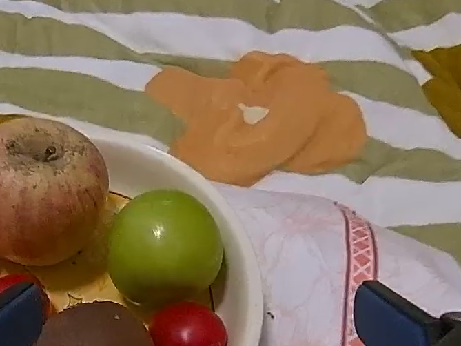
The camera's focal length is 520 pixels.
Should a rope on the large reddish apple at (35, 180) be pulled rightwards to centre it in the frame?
Yes.
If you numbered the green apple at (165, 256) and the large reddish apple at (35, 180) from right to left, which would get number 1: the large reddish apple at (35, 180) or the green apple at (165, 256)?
The green apple.
